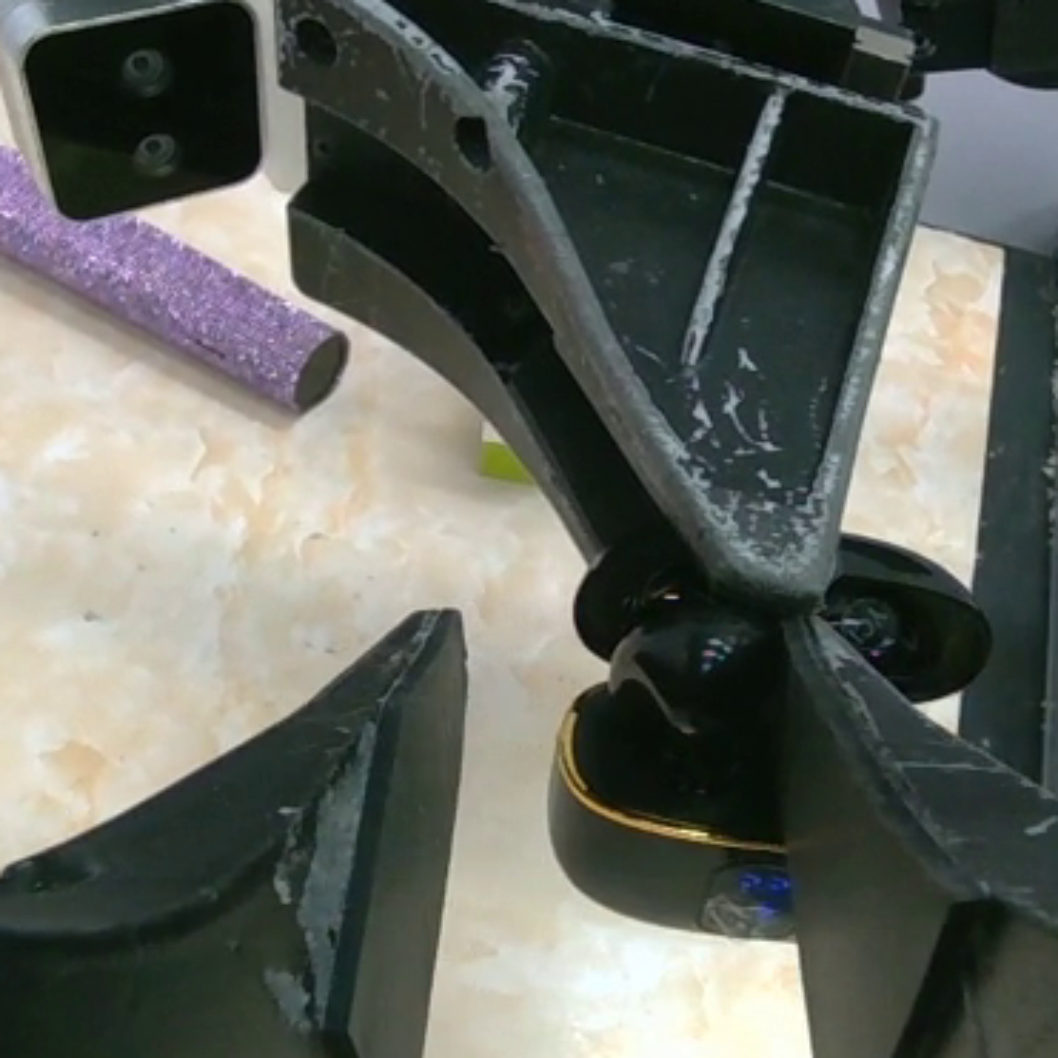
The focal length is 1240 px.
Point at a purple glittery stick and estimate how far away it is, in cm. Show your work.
Location: (106, 260)
Edge pixels: (123, 318), (168, 235)
Size in pixels = √((168 − 123)² + (318 − 235)²) = 94 px
Actual size ≈ 3.9 cm
Distance from the camera = focal length × actual size / size in pixels = 1240 × 3.9 / 94 = 51.4 cm
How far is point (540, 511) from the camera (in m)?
0.489
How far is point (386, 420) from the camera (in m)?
0.510
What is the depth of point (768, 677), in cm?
14.5
